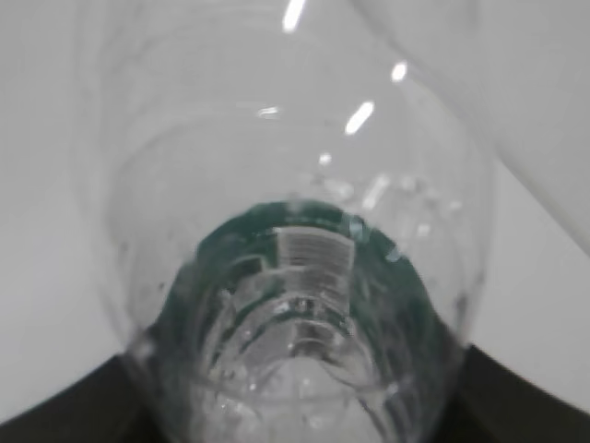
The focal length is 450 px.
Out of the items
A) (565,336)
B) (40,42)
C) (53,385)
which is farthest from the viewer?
(565,336)

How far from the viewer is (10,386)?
22.1 centimetres

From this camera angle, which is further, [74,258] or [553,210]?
[553,210]

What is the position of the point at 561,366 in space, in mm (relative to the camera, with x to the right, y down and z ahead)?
(248, 152, 428)

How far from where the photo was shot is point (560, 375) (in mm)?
422

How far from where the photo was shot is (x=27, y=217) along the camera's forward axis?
0.844ft

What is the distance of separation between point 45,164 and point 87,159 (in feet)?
0.080

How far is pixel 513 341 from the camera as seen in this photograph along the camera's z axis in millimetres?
411

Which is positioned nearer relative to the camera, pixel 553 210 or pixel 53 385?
pixel 53 385

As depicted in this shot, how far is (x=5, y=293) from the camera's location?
9.32 inches

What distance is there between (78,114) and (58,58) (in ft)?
0.143

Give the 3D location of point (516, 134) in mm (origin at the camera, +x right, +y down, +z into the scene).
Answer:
(218, -70, 454)

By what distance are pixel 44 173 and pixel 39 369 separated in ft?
0.369

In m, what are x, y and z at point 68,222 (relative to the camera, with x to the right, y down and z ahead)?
(-0.134, 0.010, 0.268)

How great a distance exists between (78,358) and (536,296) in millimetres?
412

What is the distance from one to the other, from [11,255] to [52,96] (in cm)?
10.9

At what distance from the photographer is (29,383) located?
0.741 feet

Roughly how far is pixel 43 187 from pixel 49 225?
24 millimetres

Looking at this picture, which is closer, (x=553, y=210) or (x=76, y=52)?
(x=76, y=52)

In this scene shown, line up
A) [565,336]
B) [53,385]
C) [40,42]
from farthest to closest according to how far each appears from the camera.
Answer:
[565,336] > [40,42] > [53,385]

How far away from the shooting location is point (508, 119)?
0.450 metres

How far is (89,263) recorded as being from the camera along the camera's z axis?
264 mm

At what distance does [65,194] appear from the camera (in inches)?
10.78
